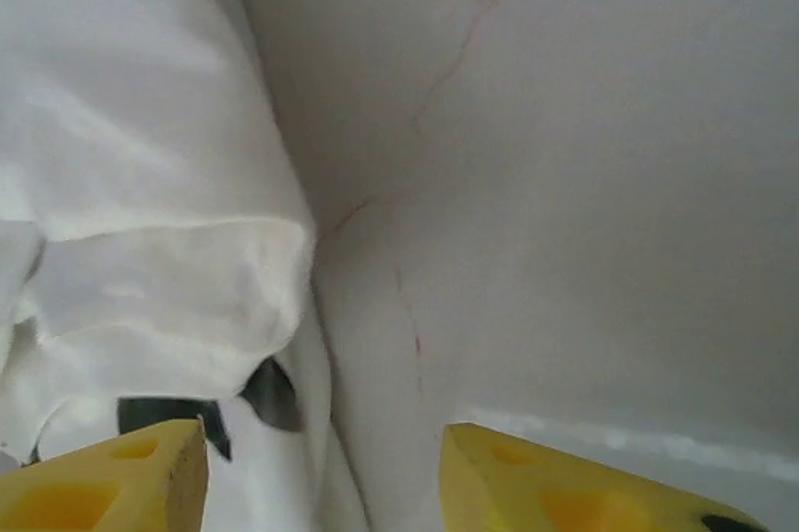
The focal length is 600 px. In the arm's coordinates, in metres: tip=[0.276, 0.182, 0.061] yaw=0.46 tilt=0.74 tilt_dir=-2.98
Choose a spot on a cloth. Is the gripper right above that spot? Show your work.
Cloth: at (90, 202)
Spot straight below the gripper: (468, 351)
Error right in the image ≈ -0.071 m
Error up in the image ≈ 0.030 m
Image right, in the arm's axes = (cos(yaw), sin(yaw)) = (cos(0.46), sin(0.46)) = (0.896, 0.444)
Image up, in the arm's axes = (-sin(yaw), cos(yaw)) = (-0.444, 0.896)
Move = error right × image right + error up × image up = -0.071 × (0.896, 0.444) + 0.030 × (-0.444, 0.896) = (-0.077, -0.005) m
Target = tip + move = (0.276, 0.182) + (-0.077, -0.005) = (0.199, 0.177) m
Distance to move = √((-0.077)² + (-0.005)²) = 0.077 m
Lined up (within 0.02 m)? 0.077 ≥ 0.02, so no
